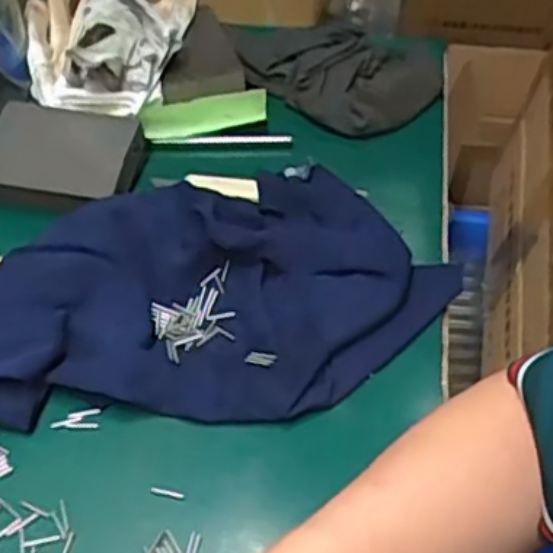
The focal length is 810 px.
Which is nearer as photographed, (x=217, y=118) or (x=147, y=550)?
(x=147, y=550)

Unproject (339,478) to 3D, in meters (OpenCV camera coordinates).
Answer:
(0.034, 0.107, 0.426)

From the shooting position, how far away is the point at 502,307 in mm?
723

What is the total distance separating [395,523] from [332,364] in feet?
0.433

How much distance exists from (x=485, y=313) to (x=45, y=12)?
0.495 metres

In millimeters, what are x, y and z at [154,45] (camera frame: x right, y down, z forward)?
(-89, -169, 603)

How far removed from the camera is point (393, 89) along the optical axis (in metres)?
0.640

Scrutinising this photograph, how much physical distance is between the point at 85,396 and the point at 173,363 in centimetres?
5.3

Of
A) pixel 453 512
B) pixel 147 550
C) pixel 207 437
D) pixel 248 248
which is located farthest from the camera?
pixel 248 248

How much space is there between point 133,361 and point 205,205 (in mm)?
116

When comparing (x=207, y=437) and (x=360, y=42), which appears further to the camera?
(x=360, y=42)

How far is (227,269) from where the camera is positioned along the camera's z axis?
49.5 centimetres

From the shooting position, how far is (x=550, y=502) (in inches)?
13.72

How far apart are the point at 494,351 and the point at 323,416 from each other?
1.135ft

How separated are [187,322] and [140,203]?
3.45 inches

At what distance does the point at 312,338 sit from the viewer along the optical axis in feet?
1.514

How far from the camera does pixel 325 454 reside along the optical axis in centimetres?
42.9

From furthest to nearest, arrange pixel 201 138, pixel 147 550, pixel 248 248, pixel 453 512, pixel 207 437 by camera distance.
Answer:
pixel 201 138 > pixel 248 248 > pixel 207 437 > pixel 147 550 > pixel 453 512

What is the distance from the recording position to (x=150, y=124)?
60.5 centimetres

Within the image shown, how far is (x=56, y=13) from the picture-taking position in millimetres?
654

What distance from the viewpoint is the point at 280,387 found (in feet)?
1.445

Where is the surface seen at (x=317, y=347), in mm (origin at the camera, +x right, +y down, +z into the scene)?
(24, 40, 459)

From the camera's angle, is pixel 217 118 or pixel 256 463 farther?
pixel 217 118
